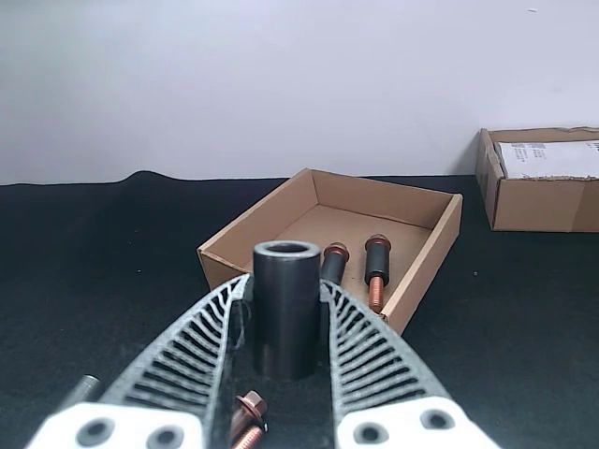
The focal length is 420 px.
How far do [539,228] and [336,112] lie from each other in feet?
0.74

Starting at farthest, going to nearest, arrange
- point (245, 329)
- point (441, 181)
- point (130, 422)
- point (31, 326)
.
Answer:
point (441, 181) → point (31, 326) → point (245, 329) → point (130, 422)

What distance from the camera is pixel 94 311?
362mm

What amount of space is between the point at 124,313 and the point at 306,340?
10.87 inches

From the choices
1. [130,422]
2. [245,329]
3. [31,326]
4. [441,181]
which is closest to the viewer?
[130,422]

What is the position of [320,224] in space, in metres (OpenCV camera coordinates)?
(0.023, 0.005, 0.407)

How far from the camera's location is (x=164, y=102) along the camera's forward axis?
1.612 ft

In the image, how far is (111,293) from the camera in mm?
379

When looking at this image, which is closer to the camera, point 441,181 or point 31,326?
point 31,326

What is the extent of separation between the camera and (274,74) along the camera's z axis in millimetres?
449

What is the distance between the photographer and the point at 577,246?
336 mm

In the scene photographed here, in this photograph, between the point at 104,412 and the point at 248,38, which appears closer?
the point at 104,412

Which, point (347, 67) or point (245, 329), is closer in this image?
point (245, 329)

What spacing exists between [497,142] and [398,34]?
14.7 centimetres

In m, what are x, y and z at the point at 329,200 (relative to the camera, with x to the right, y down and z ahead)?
(0.033, -0.019, 0.429)

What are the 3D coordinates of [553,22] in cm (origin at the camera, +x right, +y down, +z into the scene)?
(22.8, -17.5, 37.8)

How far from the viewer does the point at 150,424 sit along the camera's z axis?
73 mm

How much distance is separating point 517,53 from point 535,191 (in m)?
0.14

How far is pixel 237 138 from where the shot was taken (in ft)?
1.64

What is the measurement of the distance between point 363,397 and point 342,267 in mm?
252

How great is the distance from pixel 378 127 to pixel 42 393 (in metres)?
0.38

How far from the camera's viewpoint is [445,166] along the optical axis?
46.6 cm

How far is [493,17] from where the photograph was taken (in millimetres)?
384
